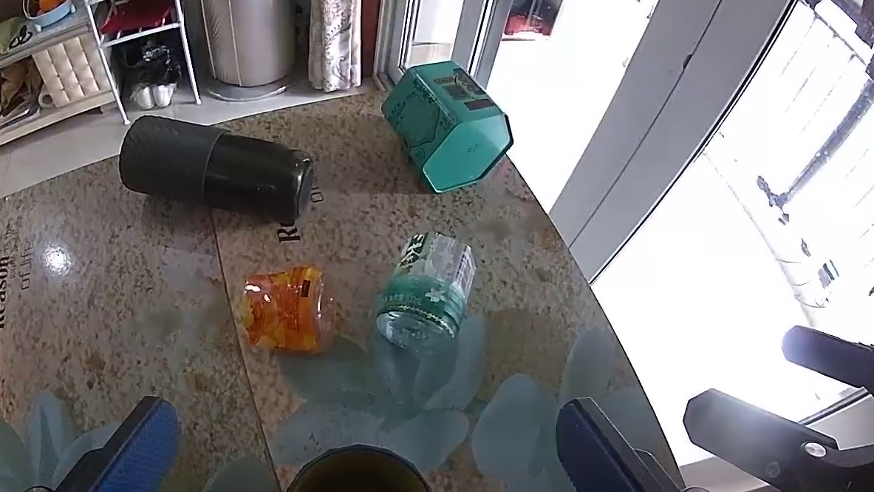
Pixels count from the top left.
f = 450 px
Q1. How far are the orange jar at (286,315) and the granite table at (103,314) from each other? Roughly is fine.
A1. The distance is about 7 in.

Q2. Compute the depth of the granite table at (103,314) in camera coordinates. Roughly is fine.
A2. Estimated at 14 in.

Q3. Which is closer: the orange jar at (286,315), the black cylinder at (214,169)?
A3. The orange jar, it seems.

